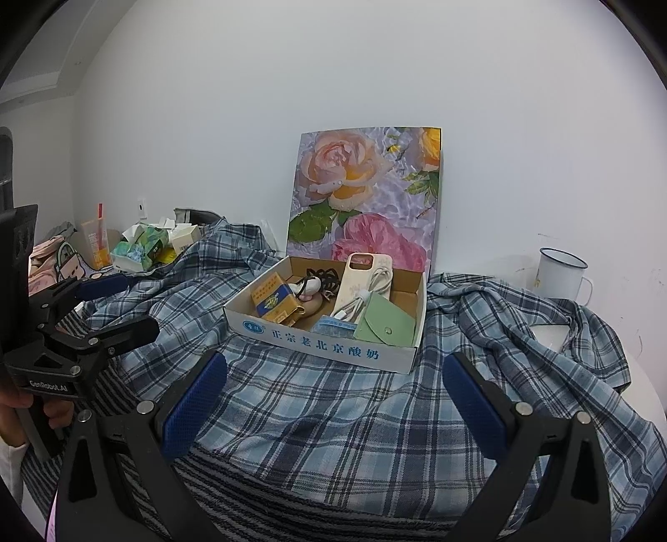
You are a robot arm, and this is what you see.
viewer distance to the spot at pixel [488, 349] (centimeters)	26.6
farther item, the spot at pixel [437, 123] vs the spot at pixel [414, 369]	spot at pixel [437, 123]
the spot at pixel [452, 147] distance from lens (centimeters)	42.3
